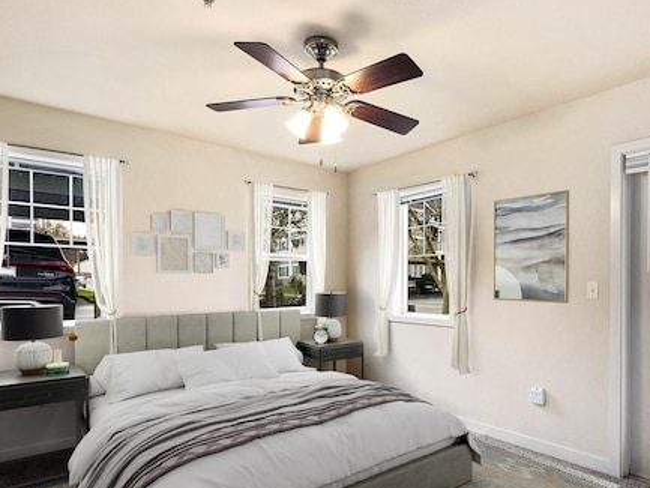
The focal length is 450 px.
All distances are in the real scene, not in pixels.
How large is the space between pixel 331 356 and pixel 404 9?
343 centimetres

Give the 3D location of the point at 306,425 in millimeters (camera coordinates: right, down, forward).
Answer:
(-92, 1028, 2522)

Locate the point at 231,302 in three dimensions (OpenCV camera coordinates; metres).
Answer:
(-0.92, 0.61, 4.68)

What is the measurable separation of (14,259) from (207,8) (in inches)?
106

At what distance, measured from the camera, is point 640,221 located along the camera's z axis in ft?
9.89

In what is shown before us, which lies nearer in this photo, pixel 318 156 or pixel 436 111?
pixel 436 111

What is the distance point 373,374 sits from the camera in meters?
5.12

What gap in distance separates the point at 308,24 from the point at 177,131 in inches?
87.7

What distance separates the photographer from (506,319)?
3.75 metres

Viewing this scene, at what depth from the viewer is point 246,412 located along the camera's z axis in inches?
108

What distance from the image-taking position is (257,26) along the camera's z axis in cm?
252

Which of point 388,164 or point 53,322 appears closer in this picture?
point 53,322

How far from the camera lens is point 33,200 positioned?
3.92 meters

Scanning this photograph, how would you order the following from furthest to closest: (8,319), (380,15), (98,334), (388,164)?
(388,164)
(98,334)
(8,319)
(380,15)

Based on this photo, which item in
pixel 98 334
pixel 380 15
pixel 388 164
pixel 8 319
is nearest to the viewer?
pixel 380 15

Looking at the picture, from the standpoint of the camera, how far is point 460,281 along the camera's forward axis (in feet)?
13.4

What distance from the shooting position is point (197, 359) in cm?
373

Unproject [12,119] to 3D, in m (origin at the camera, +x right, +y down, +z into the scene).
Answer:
(-2.33, -0.93, 3.75)

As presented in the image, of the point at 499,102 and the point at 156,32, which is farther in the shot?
the point at 499,102

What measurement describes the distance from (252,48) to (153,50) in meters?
1.02

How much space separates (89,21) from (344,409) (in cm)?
257

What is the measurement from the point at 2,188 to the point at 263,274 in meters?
2.21

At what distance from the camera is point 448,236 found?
422 cm
